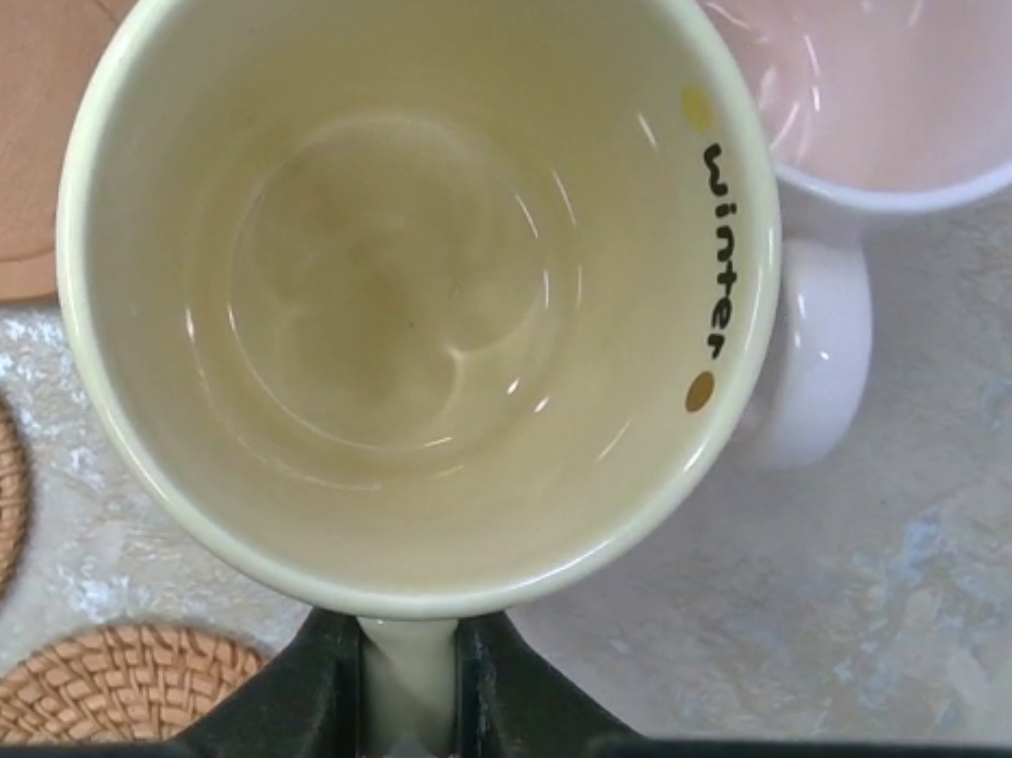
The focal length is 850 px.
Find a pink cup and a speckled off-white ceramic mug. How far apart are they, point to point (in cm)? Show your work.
Pink cup: pixel (915, 89), depth ~ 16.8 cm
Speckled off-white ceramic mug: pixel (419, 239), depth ~ 14.5 cm
Difference across the image ~ 10.6 cm
Depth difference = 16.8 - 14.5 = 2.3 cm
Straight-line distance = sqrt(difference across the image**2 + depth difference**2) = sqrt(10.6**2 + 2.3**2) = 10.8 cm
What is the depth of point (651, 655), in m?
0.232
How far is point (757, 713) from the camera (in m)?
0.237
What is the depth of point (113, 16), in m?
0.198
